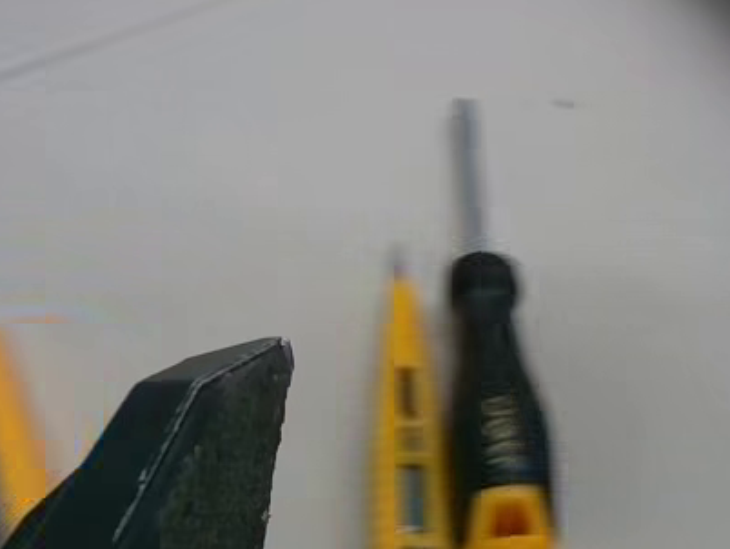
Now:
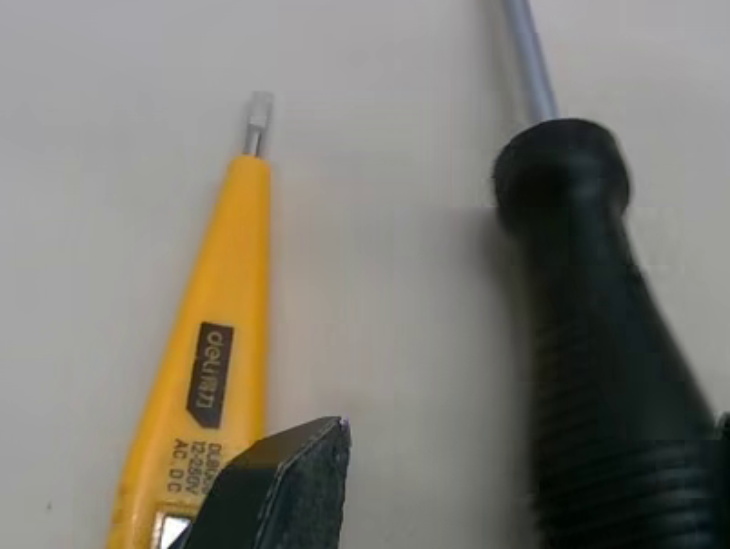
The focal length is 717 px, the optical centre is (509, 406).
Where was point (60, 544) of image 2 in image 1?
out of view
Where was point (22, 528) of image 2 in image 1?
out of view
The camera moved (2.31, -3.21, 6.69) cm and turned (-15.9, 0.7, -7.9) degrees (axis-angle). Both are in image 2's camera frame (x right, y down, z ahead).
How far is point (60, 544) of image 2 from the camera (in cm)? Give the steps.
Match in image 1: out of view, so can't triangulate
Depth ≈ 9.6 cm
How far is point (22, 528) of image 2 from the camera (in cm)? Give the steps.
Match in image 1: out of view, so can't triangulate
Depth ≈ 9.7 cm
